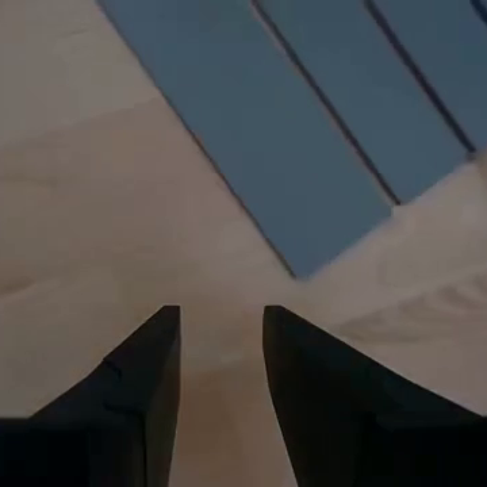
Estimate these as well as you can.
If every pixel's x is replaced by image width minus x, does the grey divider at [241, 99] then sit to the right or left of the blue block at [470, 72]?
Right.
If the image is cropped to the columns between its left edge and the blue block at [470, 72]'s center, is the grey divider at [241, 99]'s center inside the crop?
Yes.
